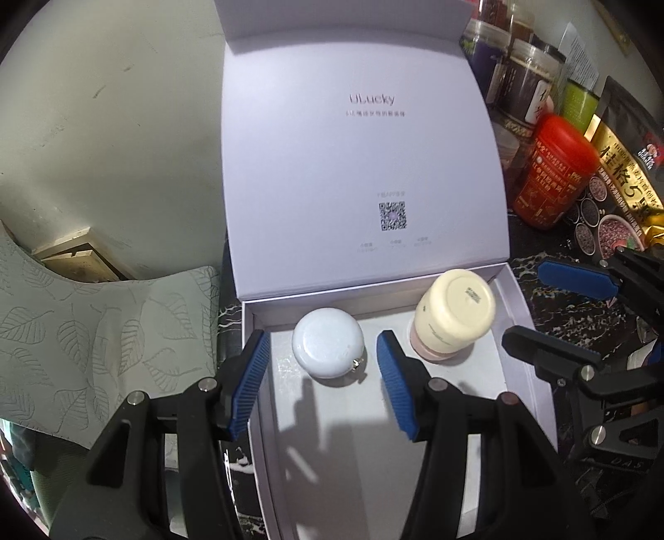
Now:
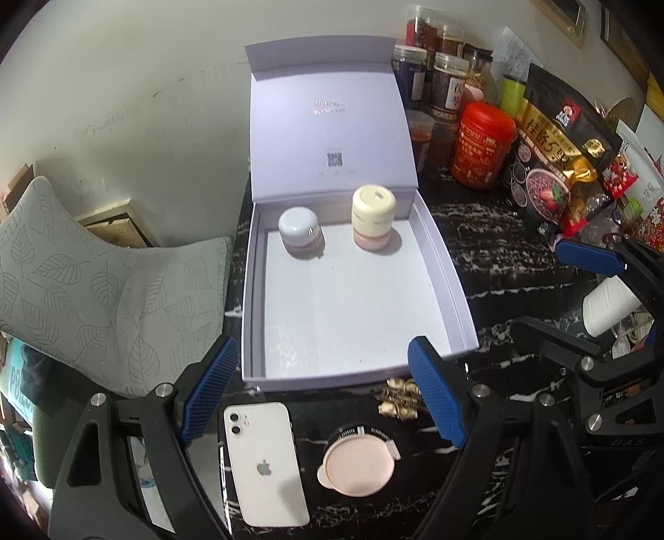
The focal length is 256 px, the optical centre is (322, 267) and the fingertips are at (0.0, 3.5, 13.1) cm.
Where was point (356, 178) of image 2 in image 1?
[430, 252]
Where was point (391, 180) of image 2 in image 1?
[478, 253]
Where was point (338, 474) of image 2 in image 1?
out of view
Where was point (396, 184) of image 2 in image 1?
[485, 257]
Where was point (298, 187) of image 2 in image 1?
[327, 273]
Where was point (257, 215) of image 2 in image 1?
[251, 315]
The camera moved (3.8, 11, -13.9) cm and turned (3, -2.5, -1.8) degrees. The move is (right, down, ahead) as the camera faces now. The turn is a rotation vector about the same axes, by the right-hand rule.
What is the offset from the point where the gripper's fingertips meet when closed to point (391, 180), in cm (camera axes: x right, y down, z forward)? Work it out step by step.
Same point in image 1: (478, 253)
Lens distortion: too large to triangulate
Depth ≈ 30.1 cm
Right of the camera ≈ 8.6 cm
Down from the camera ≈ -10.9 cm
From the fingertips = (right, down, depth) - fingertips = (8.6, -10.9, 30.1) - (0.0, 3.5, 13.1) = (8.6, -14.4, 17.0) cm
If I closed now, would that point be between the fingertips? no
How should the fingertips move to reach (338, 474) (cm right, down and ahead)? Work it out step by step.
Same point in image 1: out of view, so can't triangulate
Depth ≈ 15.0 cm
Right of the camera ≈ 1.2 cm
Down from the camera ≈ 16.1 cm
From the fingertips = (right, down, depth) - fingertips = (1.2, 16.1, 15.0) - (0.0, 3.5, 13.1) = (1.2, 12.6, 1.9) cm
If I closed now, would that point be between the fingertips? no
